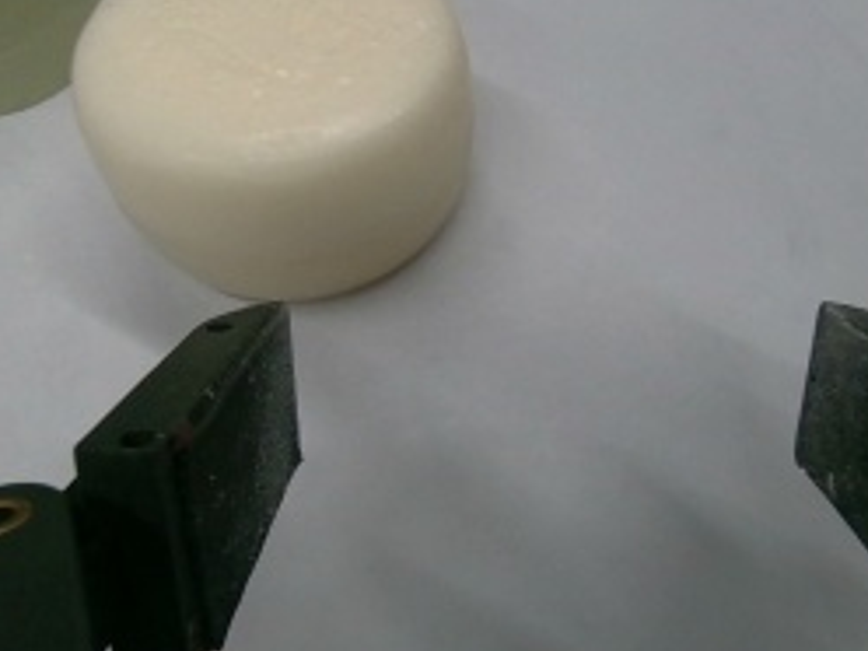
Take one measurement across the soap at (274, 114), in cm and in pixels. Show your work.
Actual size ≈ 6.2 cm
Endpoints: (112, 195), (457, 23)
Apparent size = √((457 − 112)² + (195 − 23)²) = 385 px
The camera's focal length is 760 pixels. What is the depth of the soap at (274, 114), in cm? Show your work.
Depth = focal length × actual size / apparent size = 760 × 6.2 / 385 = 12.2 cm
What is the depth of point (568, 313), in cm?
14.0
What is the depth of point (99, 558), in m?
0.07
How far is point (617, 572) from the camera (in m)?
0.12
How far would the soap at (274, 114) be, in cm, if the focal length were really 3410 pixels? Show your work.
Depth = focal length × actual size / apparent size = 3410 × 6.2 / 385 = 54.9 cm
